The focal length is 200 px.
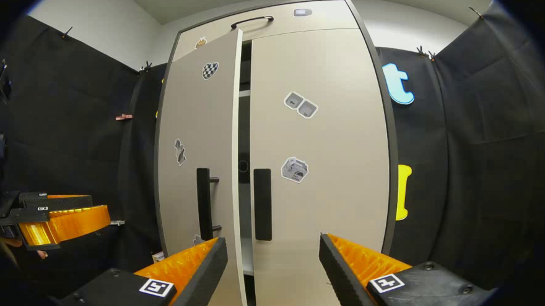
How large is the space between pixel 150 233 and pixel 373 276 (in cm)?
90.7

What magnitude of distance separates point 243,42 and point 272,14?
0.135m

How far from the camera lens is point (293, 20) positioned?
392 mm

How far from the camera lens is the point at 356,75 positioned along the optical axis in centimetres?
31.7

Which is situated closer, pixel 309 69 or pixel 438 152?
pixel 309 69

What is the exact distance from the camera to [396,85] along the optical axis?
2.826 ft

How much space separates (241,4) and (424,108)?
1.794 m

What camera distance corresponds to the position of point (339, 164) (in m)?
0.310

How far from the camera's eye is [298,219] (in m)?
0.315

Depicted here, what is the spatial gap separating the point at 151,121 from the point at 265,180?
30.53 inches

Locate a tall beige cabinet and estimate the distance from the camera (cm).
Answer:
(272,164), 34.4 cm

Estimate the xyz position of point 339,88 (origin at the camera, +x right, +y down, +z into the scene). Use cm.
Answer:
(12.0, -13.1, 32.6)

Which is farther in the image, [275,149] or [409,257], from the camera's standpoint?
[409,257]

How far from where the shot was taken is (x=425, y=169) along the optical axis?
0.785m

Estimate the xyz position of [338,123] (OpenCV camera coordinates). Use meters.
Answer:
(0.112, -0.055, 0.320)

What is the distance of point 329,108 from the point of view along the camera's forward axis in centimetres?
32.9

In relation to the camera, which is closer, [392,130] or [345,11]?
[392,130]

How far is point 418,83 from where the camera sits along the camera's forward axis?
830mm
